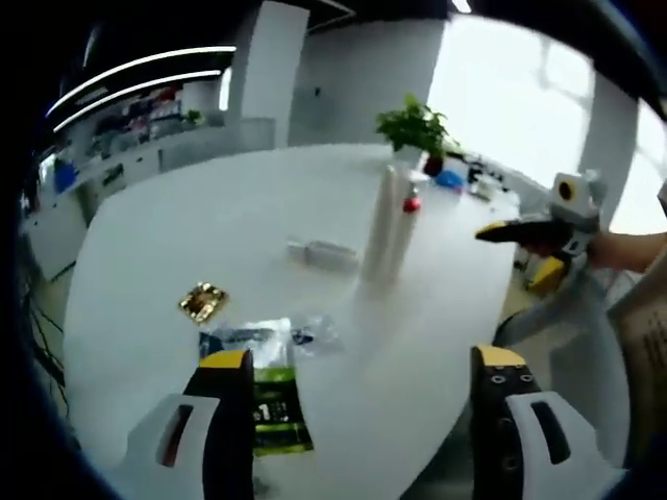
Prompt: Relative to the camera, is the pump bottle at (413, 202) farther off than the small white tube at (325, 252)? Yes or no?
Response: No.

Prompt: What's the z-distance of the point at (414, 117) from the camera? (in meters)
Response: 0.844m.

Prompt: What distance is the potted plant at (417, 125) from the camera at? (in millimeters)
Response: 849mm.

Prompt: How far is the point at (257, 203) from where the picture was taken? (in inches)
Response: 19.3in.

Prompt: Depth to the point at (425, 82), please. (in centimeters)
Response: 176.3cm.

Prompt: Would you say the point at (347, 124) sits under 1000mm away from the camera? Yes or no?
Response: No.

